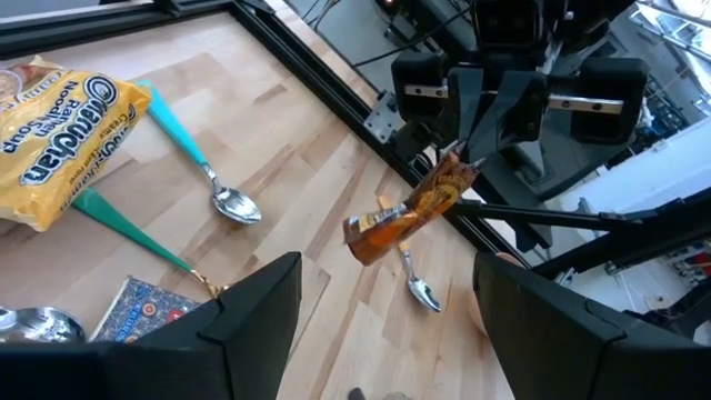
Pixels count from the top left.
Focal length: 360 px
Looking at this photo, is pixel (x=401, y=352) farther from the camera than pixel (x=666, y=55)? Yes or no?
No
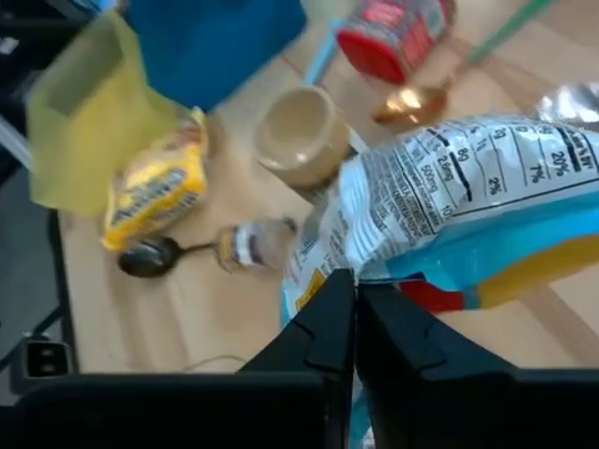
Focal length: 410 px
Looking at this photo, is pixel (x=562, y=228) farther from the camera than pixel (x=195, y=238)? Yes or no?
No
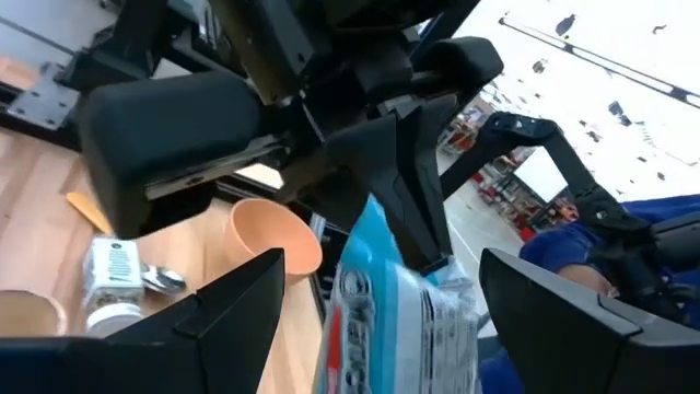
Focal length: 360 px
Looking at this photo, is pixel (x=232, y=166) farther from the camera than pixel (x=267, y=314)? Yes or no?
Yes
